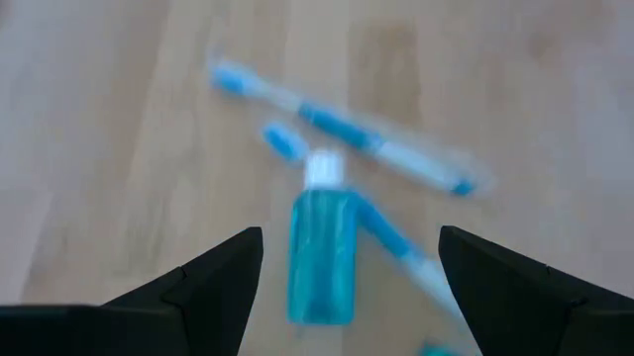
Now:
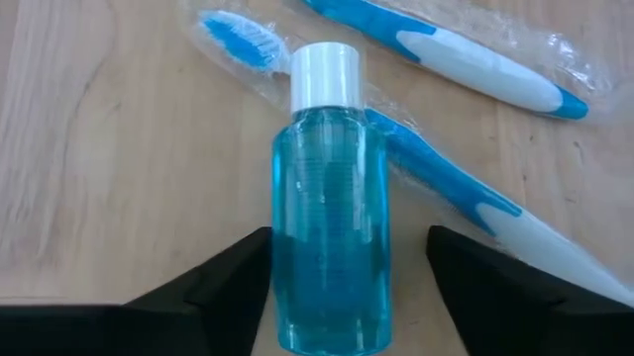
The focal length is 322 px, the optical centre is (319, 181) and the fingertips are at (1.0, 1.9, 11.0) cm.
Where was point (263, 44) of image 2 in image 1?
[293, 146]
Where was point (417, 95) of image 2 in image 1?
[375, 179]
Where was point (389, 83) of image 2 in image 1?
[359, 172]
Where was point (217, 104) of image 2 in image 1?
[263, 176]
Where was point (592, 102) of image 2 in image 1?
[478, 186]
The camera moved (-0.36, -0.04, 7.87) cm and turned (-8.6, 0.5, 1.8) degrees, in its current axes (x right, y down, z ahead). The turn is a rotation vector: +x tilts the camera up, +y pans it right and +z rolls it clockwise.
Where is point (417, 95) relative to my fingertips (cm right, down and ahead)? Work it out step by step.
Same point in image 1: (375, 179)
Lens distortion: small
With the camera's turn undone = (375, 179) rotated by (8.6, -0.5, -1.8) degrees = (372, 129)
Disparity in x = 372 - 417 = -45 px
Pixels from centre = 372 - 319 = 53 px
Depth = (focal length * move right - pixels from centre * move ahead) / disparity = (322 * (-0.36) - 53 * 7.87) / (-45) = (-115.92 - 417.11) / (-45) = -533.03 / (-45) = 11.8 cm
Right of the camera = (x - centre x) * depth / focal length = (417 - 319) * 11.8 / 322 = 3.6 cm
Down from the camera = (y - centre y) * depth / focal length = (95 - 181) * 11.8 / 322 = -3.2 cm
Offset = (right, down, depth) - fingertips = (3.6, -3.2, 11.8) - (1.0, 1.9, 11.0) = (2.6, -5.1, 0.8) cm
Is that point where the fingertips would close? no
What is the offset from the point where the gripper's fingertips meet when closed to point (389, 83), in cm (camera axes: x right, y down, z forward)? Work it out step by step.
Same point in image 1: (359, 172)
Lens distortion: small
With the camera's turn undone = (359, 172) rotated by (8.6, -0.5, -1.8) degrees = (356, 122)
Disparity in y = 122 - 83 = 39 px
Pixels from centre = 122 - 181 = -59 px
Depth = (focal length * move down - pixels from centre * move ahead) / disparity = (322 * (-0.04) - (-59) * 7.87) / 39 = (-12.88 - (-464.33)) / 39 = 451.45 / 39 = 11.6 cm
Right of the camera = (x - centre x) * depth / focal length = (389 - 319) * 11.6 / 322 = 2.5 cm
Down from the camera = (y - centre y) * depth / focal length = (83 - 181) * 11.6 / 322 = -3.5 cm
Offset = (right, down, depth) - fingertips = (2.5, -3.5, 11.6) - (1.0, 1.9, 11.0) = (1.5, -5.4, 0.6) cm
Is that point where the fingertips would close? no
